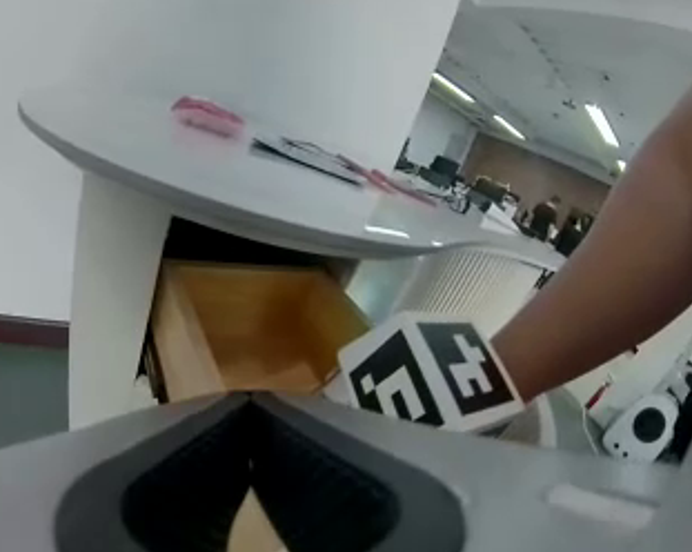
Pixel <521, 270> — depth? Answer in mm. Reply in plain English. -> Looks like 805 mm.
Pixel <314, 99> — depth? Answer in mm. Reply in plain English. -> Looks like 751 mm.
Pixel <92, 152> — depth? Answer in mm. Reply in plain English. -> Looks like 148 mm.
